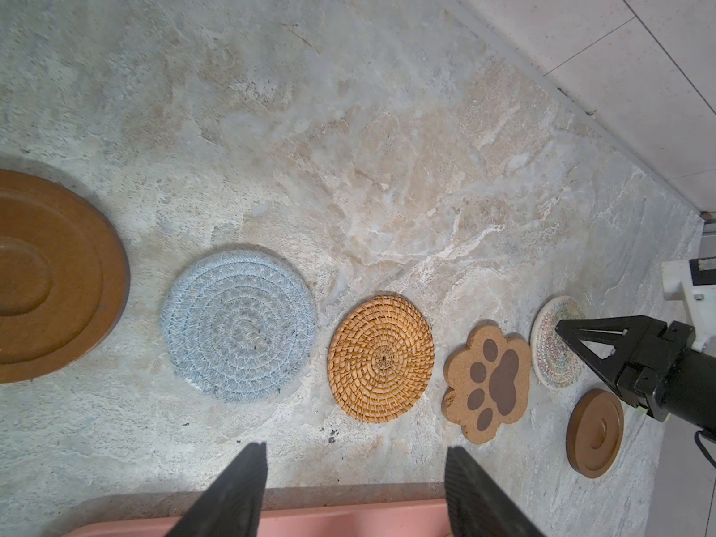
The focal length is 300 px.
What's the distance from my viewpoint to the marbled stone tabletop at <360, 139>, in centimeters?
25.6 centimeters.
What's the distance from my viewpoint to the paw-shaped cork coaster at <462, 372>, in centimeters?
29.5 centimeters.
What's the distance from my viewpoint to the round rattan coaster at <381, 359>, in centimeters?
26.1 centimeters.
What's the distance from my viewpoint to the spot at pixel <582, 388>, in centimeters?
37.9 centimeters.
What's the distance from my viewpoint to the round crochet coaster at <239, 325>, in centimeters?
21.6 centimeters.
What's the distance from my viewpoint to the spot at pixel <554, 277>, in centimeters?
35.6 centimeters.
